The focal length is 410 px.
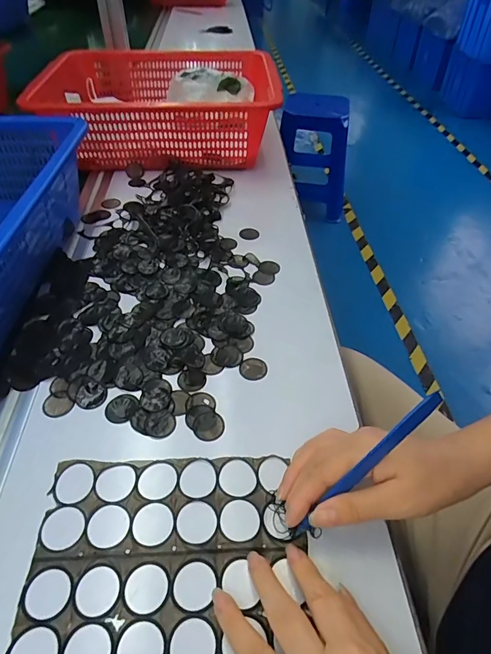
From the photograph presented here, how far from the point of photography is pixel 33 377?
39.8 centimetres

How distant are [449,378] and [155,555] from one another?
123.6 cm

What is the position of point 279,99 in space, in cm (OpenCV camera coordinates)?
(5.0, -33.7, 61.1)

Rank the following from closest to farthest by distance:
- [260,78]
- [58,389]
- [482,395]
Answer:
[58,389] → [260,78] → [482,395]

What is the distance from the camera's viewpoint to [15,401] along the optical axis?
0.384 meters

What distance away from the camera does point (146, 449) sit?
355 millimetres

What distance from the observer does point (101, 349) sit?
1.395ft

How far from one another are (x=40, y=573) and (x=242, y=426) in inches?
7.21

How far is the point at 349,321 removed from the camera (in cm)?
143.1

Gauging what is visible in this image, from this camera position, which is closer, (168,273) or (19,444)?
(19,444)

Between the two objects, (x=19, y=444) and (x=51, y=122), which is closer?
(x=19, y=444)

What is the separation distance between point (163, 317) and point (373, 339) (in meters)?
1.060

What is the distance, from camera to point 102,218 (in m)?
0.594

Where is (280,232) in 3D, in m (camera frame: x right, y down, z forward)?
(0.050, -0.134, 0.584)

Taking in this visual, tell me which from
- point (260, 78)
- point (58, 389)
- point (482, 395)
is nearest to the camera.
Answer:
point (58, 389)

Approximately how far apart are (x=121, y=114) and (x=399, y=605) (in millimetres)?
657

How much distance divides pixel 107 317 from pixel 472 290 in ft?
5.127

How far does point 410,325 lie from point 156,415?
1291 millimetres

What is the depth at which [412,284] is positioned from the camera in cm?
165.3

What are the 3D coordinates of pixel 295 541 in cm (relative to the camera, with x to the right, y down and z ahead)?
(3.7, 15.9, 30.5)

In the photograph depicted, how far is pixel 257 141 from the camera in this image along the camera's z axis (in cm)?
65.3

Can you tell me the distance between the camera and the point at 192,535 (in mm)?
308

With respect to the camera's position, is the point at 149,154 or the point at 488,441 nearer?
the point at 488,441
